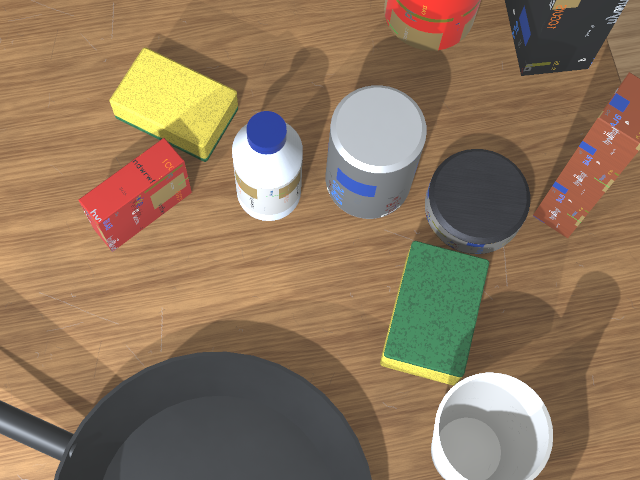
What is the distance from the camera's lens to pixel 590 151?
2.433 ft

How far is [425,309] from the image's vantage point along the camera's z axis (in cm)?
81.4

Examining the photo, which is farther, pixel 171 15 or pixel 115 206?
pixel 171 15

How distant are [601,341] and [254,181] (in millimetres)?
317

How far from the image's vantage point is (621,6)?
0.831m

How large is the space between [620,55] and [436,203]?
0.988 m

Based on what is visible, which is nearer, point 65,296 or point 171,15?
point 65,296

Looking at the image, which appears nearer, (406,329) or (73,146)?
(406,329)

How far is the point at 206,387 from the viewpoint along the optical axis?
81.5 cm

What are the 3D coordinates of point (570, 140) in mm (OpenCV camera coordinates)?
(221, -88, 909)

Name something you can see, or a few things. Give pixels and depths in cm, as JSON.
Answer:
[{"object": "sponge", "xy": [435, 313], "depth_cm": 81.3}, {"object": "box", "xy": [595, 161], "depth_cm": 74.8}]

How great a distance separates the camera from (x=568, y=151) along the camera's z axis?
906 mm

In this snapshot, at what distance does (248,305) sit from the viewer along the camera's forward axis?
85.1 centimetres

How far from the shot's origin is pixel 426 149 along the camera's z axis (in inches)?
35.51

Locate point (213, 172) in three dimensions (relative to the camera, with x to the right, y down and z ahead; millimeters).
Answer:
(-92, -58, 888)

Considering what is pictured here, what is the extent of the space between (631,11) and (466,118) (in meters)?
0.953

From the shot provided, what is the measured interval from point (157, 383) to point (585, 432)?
343mm

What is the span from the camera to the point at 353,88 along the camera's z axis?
3.014 feet
